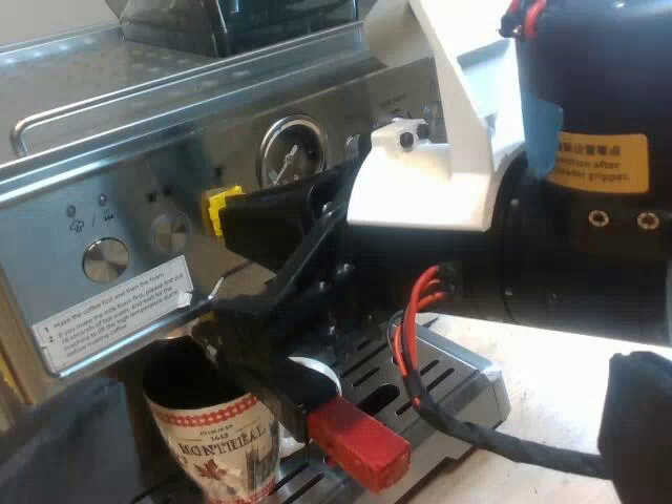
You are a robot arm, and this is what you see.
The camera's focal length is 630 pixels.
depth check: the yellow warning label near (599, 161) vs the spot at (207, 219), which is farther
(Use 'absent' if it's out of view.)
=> spot at (207, 219)
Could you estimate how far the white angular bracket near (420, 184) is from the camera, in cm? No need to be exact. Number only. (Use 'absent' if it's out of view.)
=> 21
